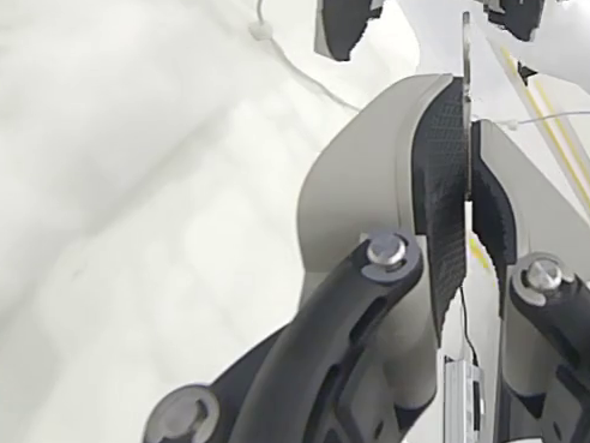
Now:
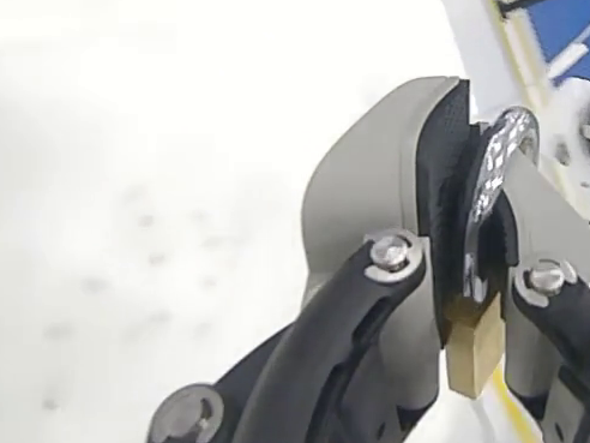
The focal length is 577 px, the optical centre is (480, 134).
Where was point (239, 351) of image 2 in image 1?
[36, 149]
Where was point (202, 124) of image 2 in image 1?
out of view
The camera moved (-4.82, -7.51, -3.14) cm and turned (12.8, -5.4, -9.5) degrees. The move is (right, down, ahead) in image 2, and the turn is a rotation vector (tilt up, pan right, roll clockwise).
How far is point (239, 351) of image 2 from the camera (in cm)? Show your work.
In image 1: (36, 149)
Lens distortion: too large to triangulate
Depth ≈ 27.8 cm
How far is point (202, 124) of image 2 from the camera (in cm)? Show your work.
In image 1: out of view, so can't triangulate
Depth ≈ 28.8 cm
